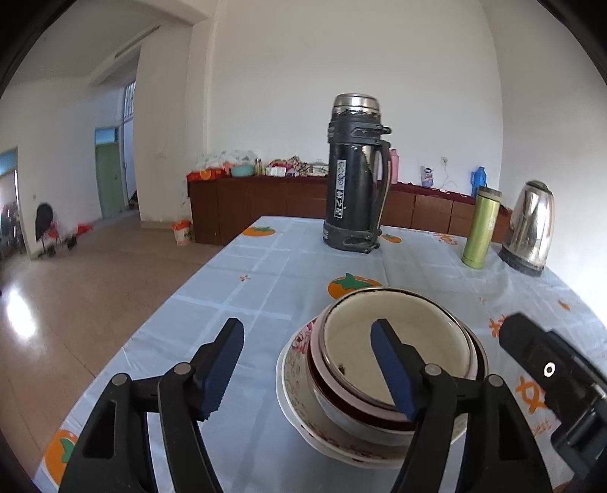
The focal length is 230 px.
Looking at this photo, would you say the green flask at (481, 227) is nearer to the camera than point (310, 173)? Yes.
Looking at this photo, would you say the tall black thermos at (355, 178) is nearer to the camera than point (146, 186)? Yes.
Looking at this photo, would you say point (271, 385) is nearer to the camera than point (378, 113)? Yes.
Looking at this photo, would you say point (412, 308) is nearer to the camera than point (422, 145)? Yes.
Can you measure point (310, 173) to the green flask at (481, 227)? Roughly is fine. About 2.04 m.
